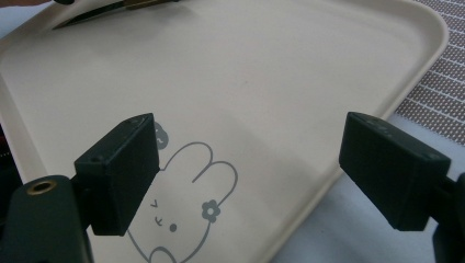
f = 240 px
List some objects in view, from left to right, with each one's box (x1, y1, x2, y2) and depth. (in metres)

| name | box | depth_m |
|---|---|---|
| beige tray | [0, 0, 447, 263] | 0.163 |
| gray patterned cloth | [397, 0, 465, 146] | 0.135 |

